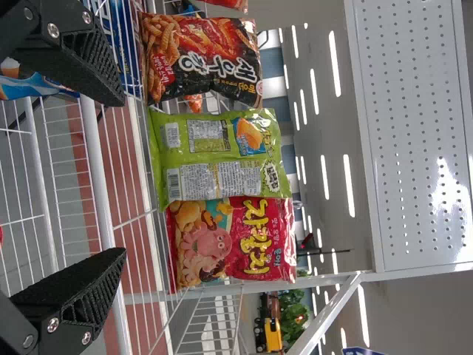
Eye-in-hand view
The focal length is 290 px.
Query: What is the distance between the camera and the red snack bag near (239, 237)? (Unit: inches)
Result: 18.5 inches
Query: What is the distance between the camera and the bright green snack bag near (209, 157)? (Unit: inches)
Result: 17.9 inches
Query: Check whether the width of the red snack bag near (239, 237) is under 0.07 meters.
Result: No
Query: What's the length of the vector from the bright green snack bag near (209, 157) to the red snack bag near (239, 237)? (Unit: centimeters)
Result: 13.7 centimeters
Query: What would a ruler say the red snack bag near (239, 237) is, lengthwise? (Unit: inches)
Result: 8.3 inches
